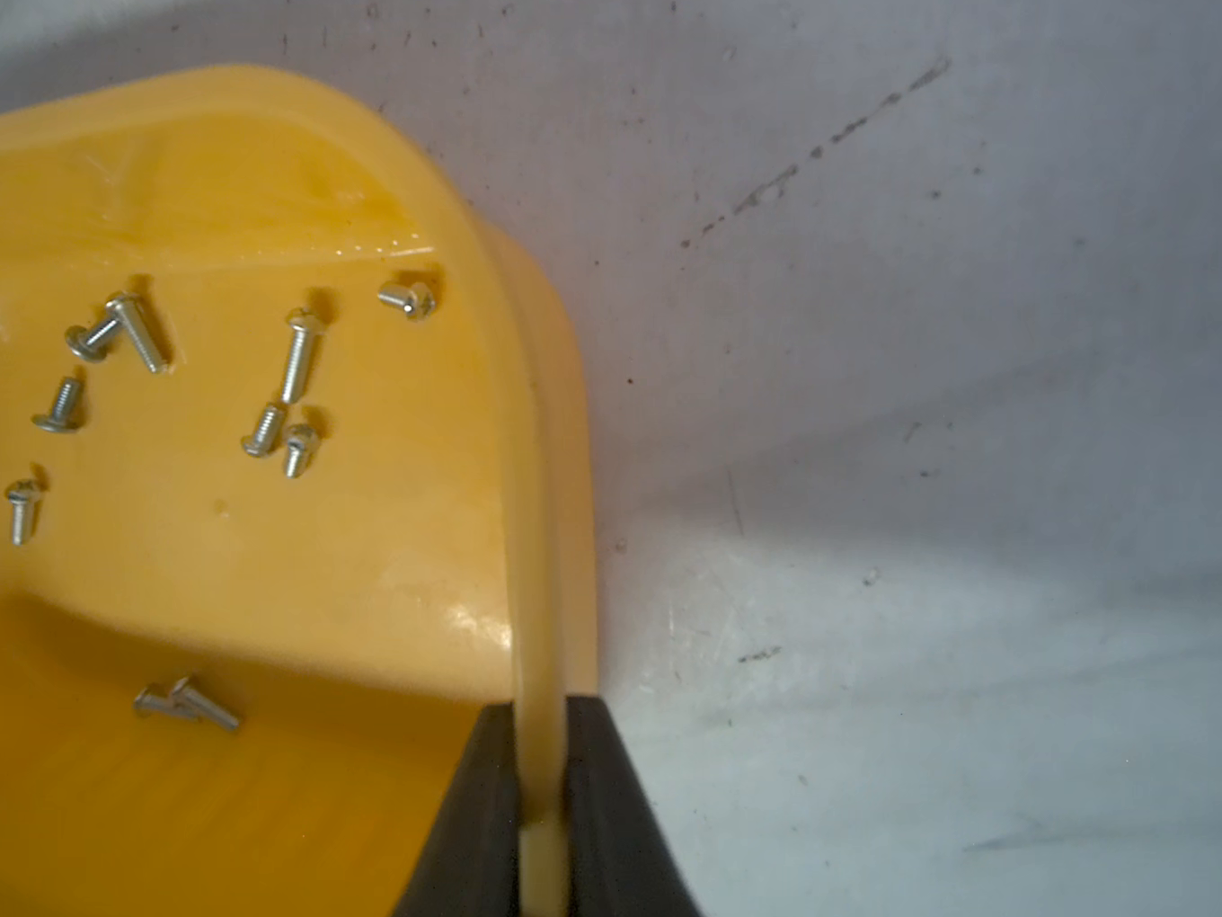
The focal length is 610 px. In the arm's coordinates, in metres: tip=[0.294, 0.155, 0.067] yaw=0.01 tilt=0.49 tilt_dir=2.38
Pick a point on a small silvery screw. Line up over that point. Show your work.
Small silvery screw: pixel (411, 297)
Where the gripper would land: (621, 588)
Gap right in the image ≈ -0.050 m
Gap up in the image ≈ 0.065 m
Image right, in the arm's axes = (cos(yaw), sin(yaw)) = (cos(0.01), sin(0.01)) = (1.000, 0.010)
Image up, in the arm's axes = (-sin(yaw), cos(yaw)) = (-0.010, 1.000)
Move = gap right * image right + gap up * image up = -0.050 * (1.000, 0.010) + 0.065 * (-0.010, 1.000) = (-0.051, 0.065) m
Target = tip + move = (0.294, 0.155) + (-0.051, 0.065) = (0.243, 0.220) m
Length of the move = sqrt((-0.051)^2 + 0.065^2) = 0.083 m
Lined up to begin with (within 0.02 m)? 0.083 >= 0.02, so no
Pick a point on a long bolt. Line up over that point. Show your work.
Long bolt: pixel (123, 307)
Where the gripper would land: (621, 588)
Gap right in the image ≈ -0.148 m
Gap up in the image ≈ 0.061 m
Image right, in the arm's axes = (cos(yaw), sin(yaw)) = (cos(0.01), sin(0.01)) = (1.000, 0.010)
Image up, in the arm's axes = (-sin(yaw), cos(yaw)) = (-0.010, 1.000)
Move = gap right * image right + gap up * image up = -0.148 * (1.000, 0.010) + 0.061 * (-0.010, 1.000) = (-0.149, 0.060) m
Target = tip + move = (0.294, 0.155) + (-0.149, 0.060) = (0.145, 0.215) m
Length of the move = sqrt((-0.149)^2 + 0.060^2) = 0.161 m
Lined up to begin with (within 0.02 m)? 0.161 >= 0.02, so no
